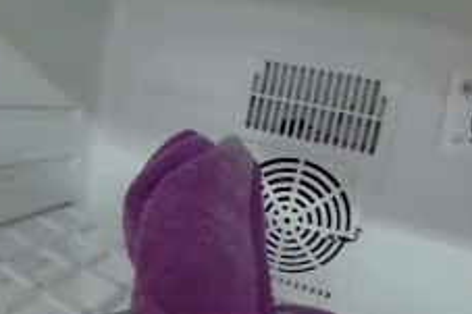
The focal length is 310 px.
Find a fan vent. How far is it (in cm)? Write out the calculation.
Position in the image: (310, 105)
Endpoints: (249, 92), (382, 119)
Size in pixels = √((382 − 249)² + (119 − 92)²) = 136 px
True size ≈ 8.3 cm
Distance = focal length × true size ÷ size in pixels = 310 × 8.3 ÷ 136 = 18.9 cm
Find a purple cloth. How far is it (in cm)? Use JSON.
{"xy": [194, 229], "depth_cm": 9.6}
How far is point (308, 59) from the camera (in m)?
0.182
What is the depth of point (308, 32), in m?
0.180
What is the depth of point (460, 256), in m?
0.153
